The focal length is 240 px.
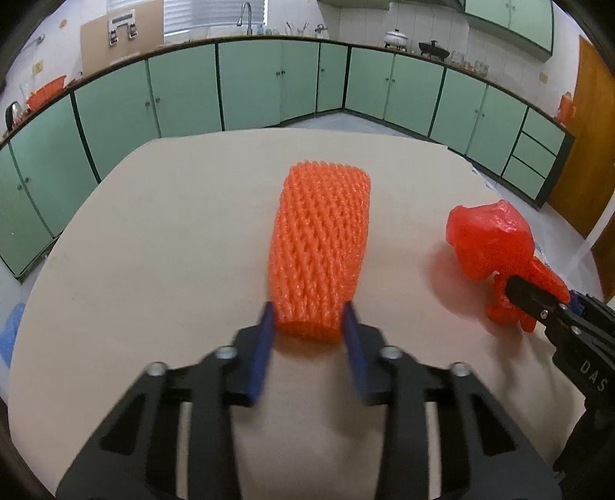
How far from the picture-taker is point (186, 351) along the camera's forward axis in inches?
4.47

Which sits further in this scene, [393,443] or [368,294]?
[368,294]

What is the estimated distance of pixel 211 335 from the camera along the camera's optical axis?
122 millimetres

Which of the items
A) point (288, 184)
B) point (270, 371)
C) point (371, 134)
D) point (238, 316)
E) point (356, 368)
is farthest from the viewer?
point (371, 134)

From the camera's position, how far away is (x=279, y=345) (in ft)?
0.40

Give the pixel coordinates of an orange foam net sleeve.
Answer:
[322,238]

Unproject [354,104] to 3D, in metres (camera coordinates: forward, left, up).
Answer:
(2.021, -0.450, 1.492)

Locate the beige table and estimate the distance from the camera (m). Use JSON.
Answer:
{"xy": [154, 250], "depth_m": 0.162}

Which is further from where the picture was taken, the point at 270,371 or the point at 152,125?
the point at 152,125

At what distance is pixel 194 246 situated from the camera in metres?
0.17

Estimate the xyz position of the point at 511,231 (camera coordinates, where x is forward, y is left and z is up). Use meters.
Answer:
(0.099, -0.116, 0.012)

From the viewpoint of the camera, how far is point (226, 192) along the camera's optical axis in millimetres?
212

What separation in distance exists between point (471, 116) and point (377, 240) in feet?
6.62

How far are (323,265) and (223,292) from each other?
0.221 feet

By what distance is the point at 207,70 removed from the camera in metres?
0.99

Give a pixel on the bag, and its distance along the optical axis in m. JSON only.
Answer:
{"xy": [488, 238], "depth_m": 0.108}

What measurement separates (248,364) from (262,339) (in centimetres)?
1.6

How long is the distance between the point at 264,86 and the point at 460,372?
5.888ft

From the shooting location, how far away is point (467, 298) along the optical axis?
13.8 centimetres

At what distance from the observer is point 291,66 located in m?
1.37
